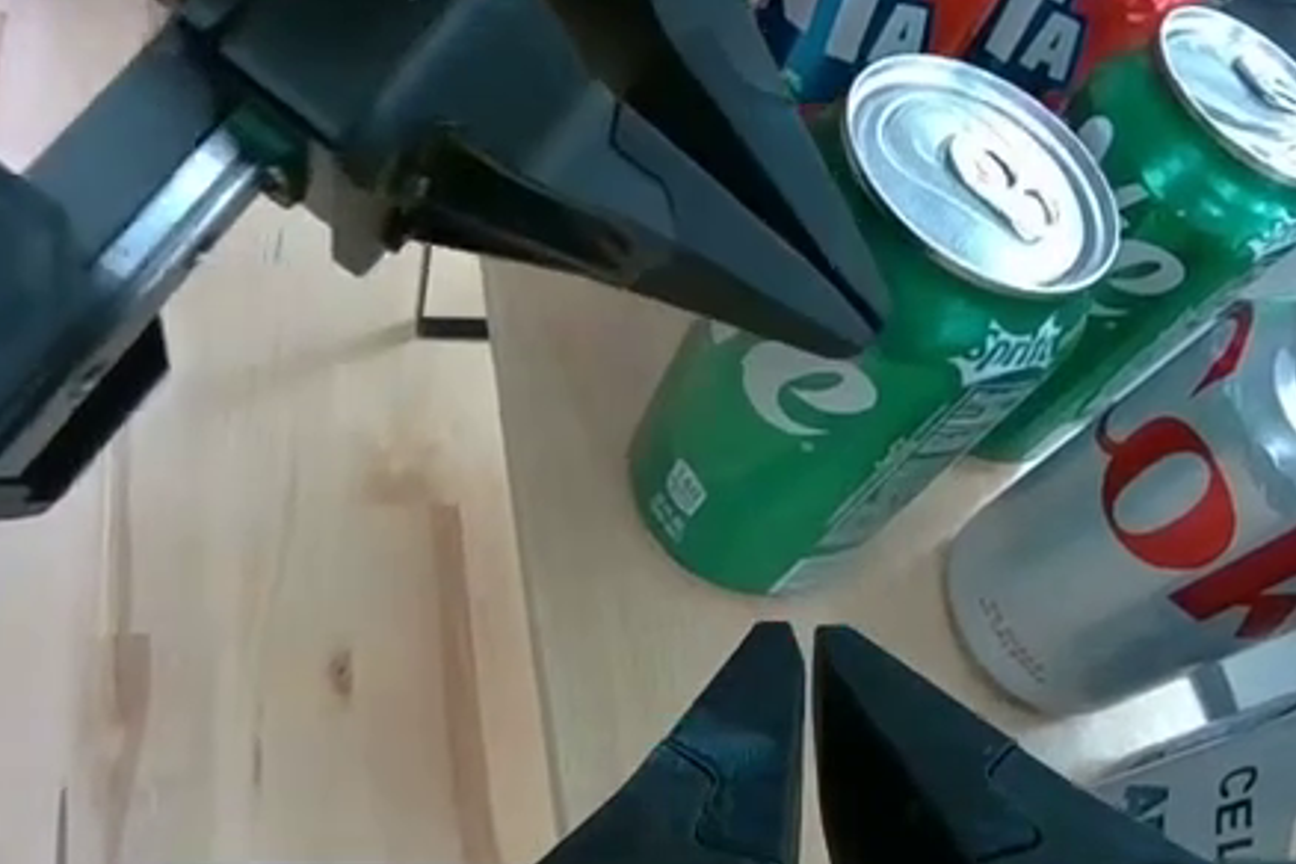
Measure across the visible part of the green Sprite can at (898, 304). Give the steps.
Actual span ≈ 12.7 cm
Edge pixels: (724, 584), (1028, 97)
Apparent span = √((1028 - 724)² + (584 - 97)²) = 574 px
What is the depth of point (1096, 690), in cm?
24.3
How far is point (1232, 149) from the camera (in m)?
0.200
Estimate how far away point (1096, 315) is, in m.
0.237
